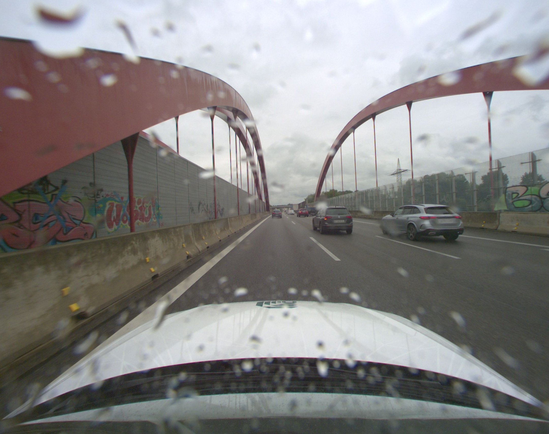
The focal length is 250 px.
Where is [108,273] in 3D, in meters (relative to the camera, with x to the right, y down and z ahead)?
(-2.72, 0.90, 4.07)

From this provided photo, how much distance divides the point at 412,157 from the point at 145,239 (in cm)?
2864

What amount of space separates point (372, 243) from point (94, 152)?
981 cm

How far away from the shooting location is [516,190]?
1392 centimetres

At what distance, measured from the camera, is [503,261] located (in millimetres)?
6650

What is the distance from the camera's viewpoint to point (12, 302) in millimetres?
2630

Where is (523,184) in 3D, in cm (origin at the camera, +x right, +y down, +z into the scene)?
(1353, -178, 1346)

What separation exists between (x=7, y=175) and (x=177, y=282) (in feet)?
10.3

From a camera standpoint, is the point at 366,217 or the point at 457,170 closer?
the point at 457,170

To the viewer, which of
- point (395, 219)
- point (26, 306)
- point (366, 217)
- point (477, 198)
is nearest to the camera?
point (26, 306)

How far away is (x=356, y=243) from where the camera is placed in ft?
34.4

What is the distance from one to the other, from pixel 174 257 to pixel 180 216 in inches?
323

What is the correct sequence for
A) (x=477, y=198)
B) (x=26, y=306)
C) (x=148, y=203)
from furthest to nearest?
(x=477, y=198) > (x=148, y=203) > (x=26, y=306)

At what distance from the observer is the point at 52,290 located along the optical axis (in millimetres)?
3060

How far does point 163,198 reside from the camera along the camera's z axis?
1205 centimetres

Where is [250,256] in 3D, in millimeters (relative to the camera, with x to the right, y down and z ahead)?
(-781, 1233, 8014)

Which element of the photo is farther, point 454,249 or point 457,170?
point 457,170

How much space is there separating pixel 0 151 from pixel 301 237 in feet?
35.7

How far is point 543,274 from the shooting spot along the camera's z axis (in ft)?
18.0

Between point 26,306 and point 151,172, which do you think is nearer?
point 26,306

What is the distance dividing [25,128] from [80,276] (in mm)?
2389

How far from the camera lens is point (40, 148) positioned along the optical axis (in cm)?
394

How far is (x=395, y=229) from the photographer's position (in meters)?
12.8
